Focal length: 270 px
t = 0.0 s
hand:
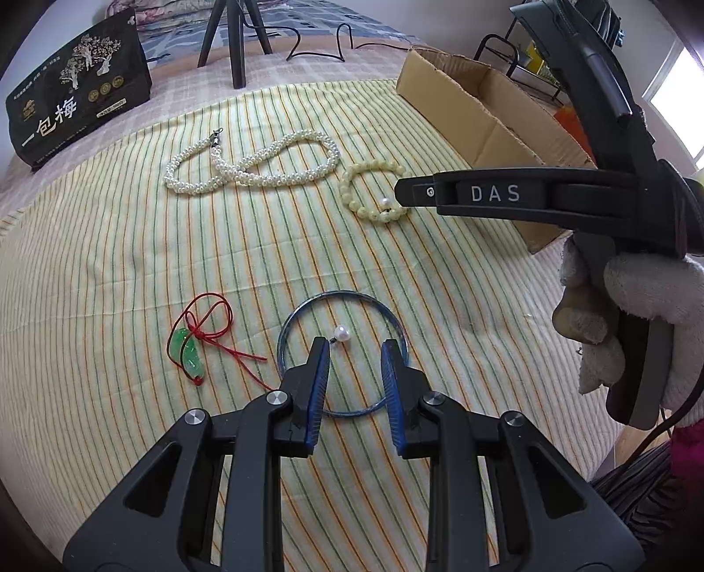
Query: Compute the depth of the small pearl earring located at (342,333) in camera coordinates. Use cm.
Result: Approximately 14.2 cm
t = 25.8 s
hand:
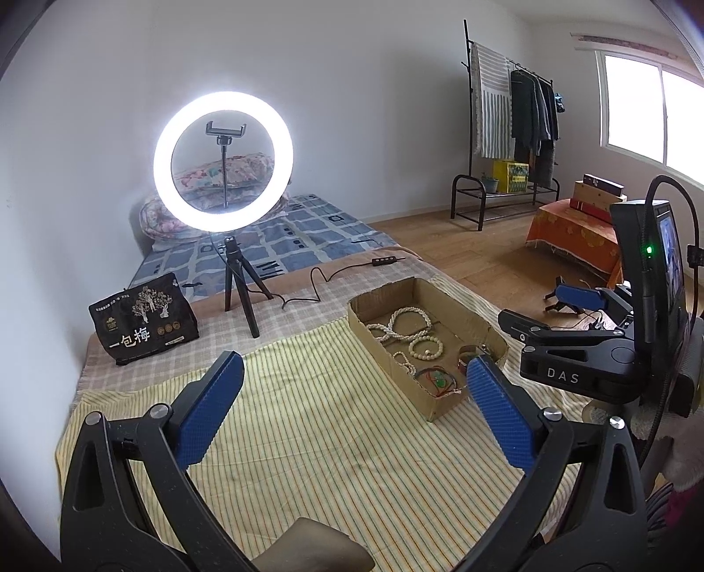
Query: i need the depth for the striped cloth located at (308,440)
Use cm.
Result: Approximately 31.6 cm
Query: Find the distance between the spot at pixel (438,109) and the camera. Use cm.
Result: Approximately 181.3 cm
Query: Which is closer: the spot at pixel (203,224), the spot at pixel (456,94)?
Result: The spot at pixel (203,224)
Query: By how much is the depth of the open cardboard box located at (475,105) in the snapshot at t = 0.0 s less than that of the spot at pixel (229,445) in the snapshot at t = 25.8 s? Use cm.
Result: 11.9 cm
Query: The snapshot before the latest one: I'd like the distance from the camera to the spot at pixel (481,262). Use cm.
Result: Approximately 18.1 cm
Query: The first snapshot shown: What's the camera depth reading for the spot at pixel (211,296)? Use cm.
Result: Approximately 13.8 cm
